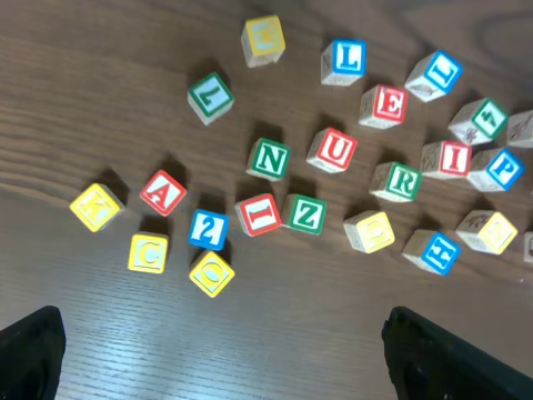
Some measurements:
- TCP line-up move for the wooden cube at (261,38): Right: 0.035 meters, up: 0.061 meters.
- fingers to the wooden cube at (261,38) forward along the tool axis: 0.273 meters.
- the wooden block at (97,206) left-right relation to gripper: Left.
